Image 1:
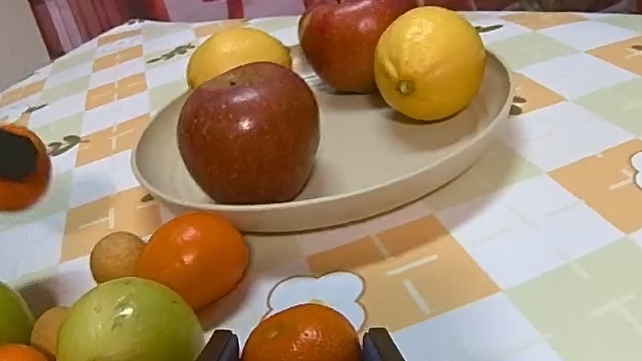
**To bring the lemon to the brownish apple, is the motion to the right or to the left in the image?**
left

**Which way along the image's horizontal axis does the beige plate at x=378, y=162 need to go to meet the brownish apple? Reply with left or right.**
left

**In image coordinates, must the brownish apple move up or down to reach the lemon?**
up

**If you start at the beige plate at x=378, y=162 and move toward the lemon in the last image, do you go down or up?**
up

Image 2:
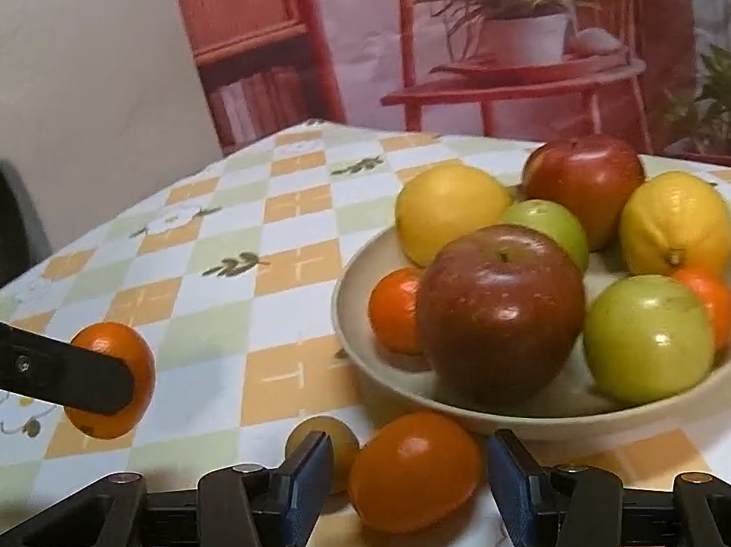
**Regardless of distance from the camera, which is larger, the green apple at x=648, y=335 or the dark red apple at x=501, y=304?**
dark red apple

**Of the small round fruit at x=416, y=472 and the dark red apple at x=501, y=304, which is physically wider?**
dark red apple

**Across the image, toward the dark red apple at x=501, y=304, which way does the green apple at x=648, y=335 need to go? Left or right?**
left

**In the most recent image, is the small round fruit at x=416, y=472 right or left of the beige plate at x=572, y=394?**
left

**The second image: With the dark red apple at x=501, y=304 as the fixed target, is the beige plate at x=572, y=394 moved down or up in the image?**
up

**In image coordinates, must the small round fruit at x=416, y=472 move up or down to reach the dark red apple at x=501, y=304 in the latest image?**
up

